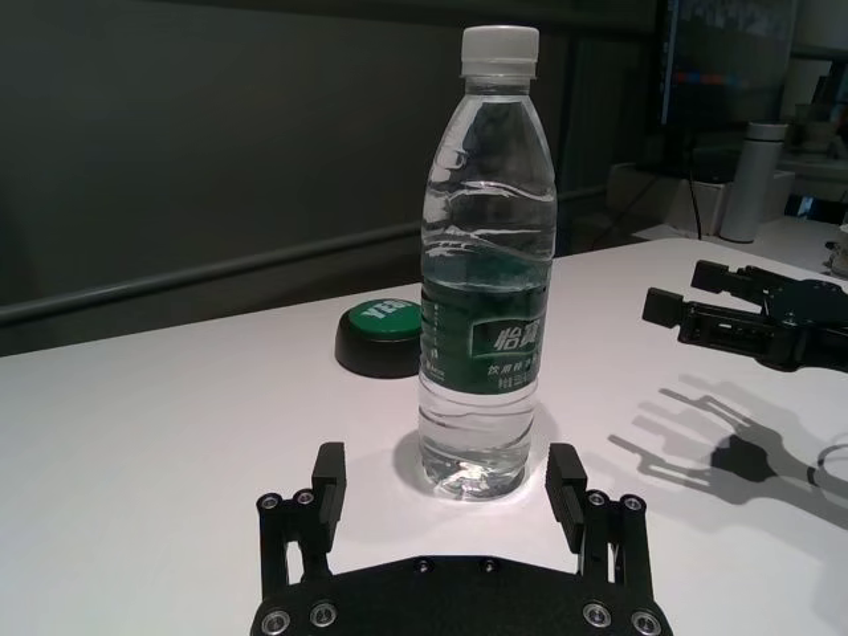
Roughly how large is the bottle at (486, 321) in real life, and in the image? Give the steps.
True size ~ 23.0 cm
Opposite edges: (484, 497), (492, 27)
Size in pixels = sqrt((492 - 484)**2 + (497 - 27)**2) = 470 px
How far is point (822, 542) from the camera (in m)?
0.262
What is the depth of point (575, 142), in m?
1.379
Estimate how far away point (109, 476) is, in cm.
29.7
